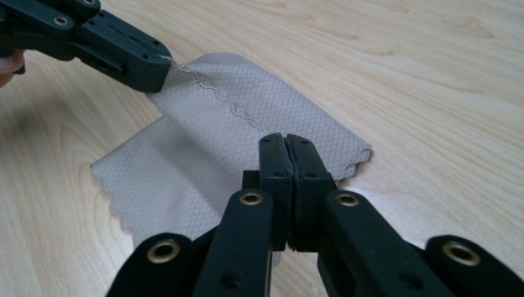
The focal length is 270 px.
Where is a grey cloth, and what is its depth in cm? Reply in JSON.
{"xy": [169, 176], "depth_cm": 17.1}
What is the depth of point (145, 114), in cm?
20.5
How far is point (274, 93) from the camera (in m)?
0.162
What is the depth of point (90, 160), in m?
0.186
